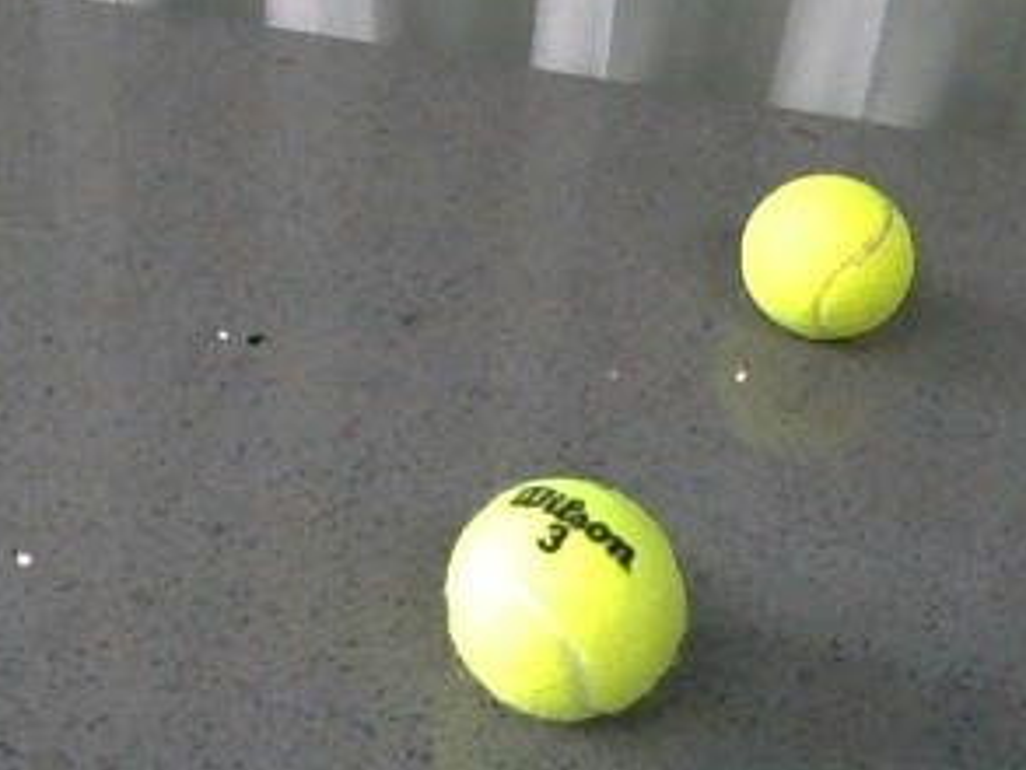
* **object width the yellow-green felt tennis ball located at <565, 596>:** 6.5cm
